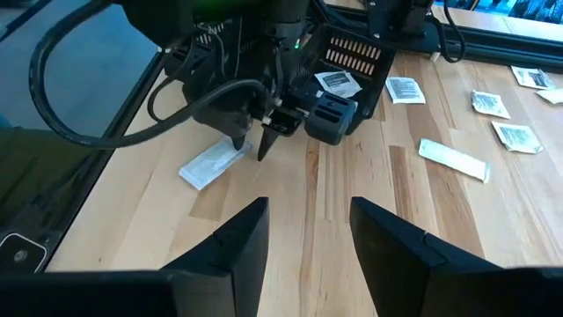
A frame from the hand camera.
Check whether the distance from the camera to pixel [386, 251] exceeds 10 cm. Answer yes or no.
No
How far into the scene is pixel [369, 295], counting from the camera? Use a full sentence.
The distance from the camera to pixel [369, 295] is 26 cm.
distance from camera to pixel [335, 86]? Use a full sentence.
The distance between the lens and pixel [335, 86] is 41 cm.
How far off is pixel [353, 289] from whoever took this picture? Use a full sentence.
The z-distance from the camera to pixel [353, 289] is 26 cm.
